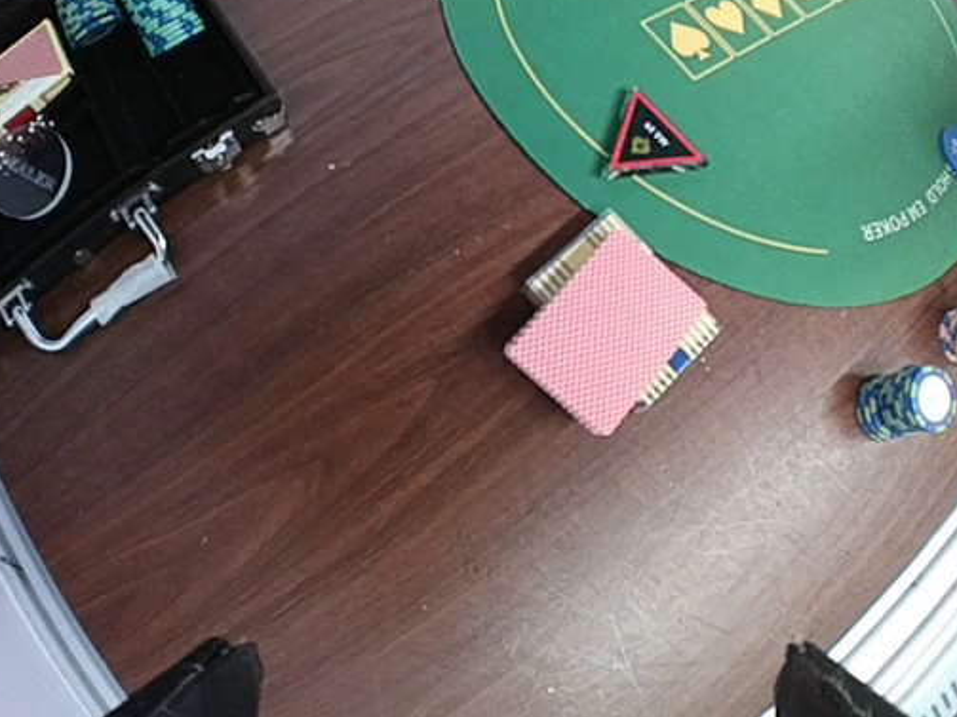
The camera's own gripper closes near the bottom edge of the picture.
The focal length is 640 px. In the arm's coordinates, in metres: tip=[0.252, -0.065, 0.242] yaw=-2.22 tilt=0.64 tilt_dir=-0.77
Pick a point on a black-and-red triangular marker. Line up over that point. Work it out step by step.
Black-and-red triangular marker: at (649, 145)
Going straight down, the gripper lands at: (472, 550)
Error right in the picture ≈ 0.102 m
Error up in the picture ≈ 0.229 m
Picture right, in the arm's axes = (cos(yaw), sin(yaw)) = (cos(-2.22), sin(-2.22)) = (-0.605, -0.797)
Picture up, in the arm's axes = (-sin(yaw), cos(yaw)) = (0.797, -0.605)
Move = error right * picture right + error up * picture up = 0.102 * (-0.605, -0.797) + 0.229 * (0.797, -0.605) = (0.121, -0.220) m
New position = tip + move = (0.252, -0.065) + (0.121, -0.220) = (0.373, -0.285) m
Length of the move = sqrt(0.121^2 + (-0.220)^2) = 0.251 m
Lined up before the move (within 0.02 m)? 0.251 >= 0.02, so no
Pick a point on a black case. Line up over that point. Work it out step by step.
Black case: at (158, 109)
Going straight down, the gripper lands at: (472, 550)
Error right in the picture ≈ -0.197 m
Error up in the picture ≈ 0.247 m
Picture right, in the arm's axes = (cos(yaw), sin(yaw)) = (cos(-2.22), sin(-2.22)) = (-0.605, -0.797)
Picture up, in the arm's axes = (-sin(yaw), cos(yaw)) = (0.797, -0.605)
Move = error right * picture right + error up * picture up = -0.197 * (-0.605, -0.797) + 0.247 * (0.797, -0.605) = (0.316, 0.008) m
New position = tip + move = (0.252, -0.065) + (0.316, 0.008) = (0.568, -0.057) m
Length of the move = sqrt(0.316^2 + 0.008^2) = 0.316 m
Lined up before the move (within 0.02 m)? 0.316 >= 0.02, so no
